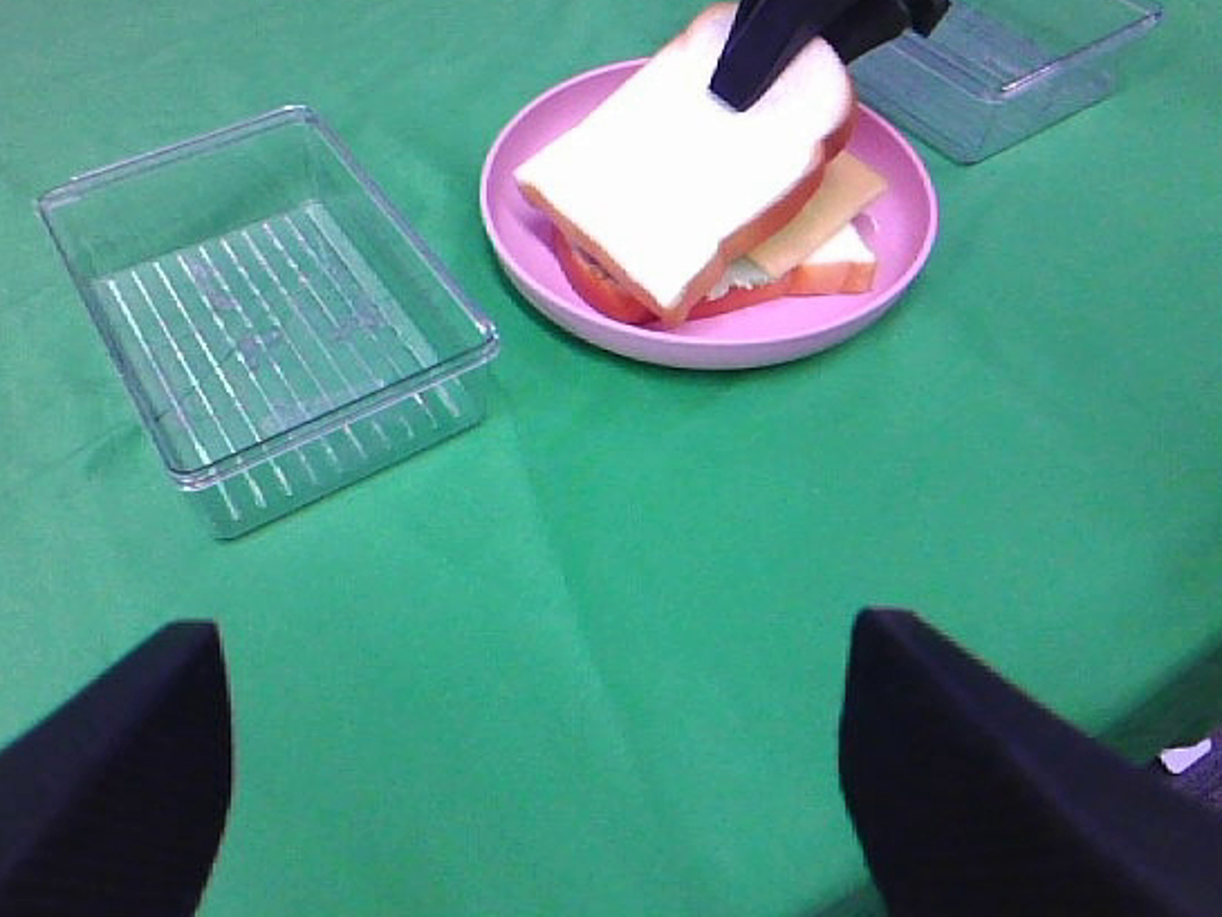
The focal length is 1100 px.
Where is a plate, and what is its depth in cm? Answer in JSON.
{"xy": [788, 328], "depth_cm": 48.9}
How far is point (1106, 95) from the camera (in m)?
0.61
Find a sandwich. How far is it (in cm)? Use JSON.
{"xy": [693, 209], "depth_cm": 46.7}
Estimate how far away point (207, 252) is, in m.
0.54
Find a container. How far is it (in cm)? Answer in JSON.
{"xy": [299, 348], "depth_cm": 49.4}
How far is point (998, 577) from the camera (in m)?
0.41
